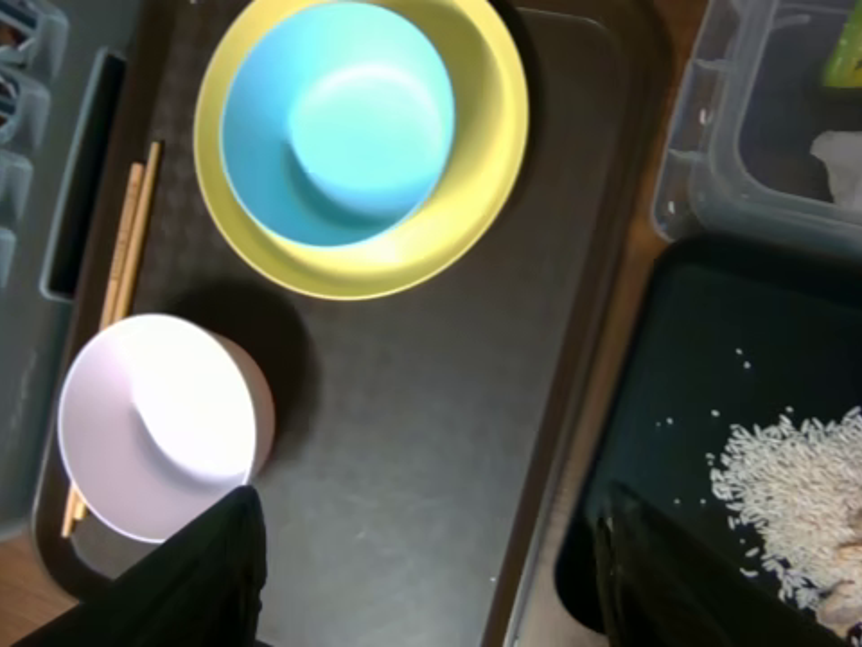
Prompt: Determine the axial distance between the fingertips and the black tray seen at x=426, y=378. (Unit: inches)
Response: About 8.2 in

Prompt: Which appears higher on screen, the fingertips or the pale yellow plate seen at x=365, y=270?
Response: The pale yellow plate seen at x=365, y=270

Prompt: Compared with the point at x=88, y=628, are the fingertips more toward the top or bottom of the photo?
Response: Top

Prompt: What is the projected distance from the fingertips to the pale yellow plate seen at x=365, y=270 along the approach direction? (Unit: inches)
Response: About 9.1 in

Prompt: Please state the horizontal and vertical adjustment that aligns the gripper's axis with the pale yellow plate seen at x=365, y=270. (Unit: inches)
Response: 1.2 in to the left, 1.5 in down

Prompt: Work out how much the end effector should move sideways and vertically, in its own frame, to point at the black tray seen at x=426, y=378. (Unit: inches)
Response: 0.1 in to the right, 3.6 in down

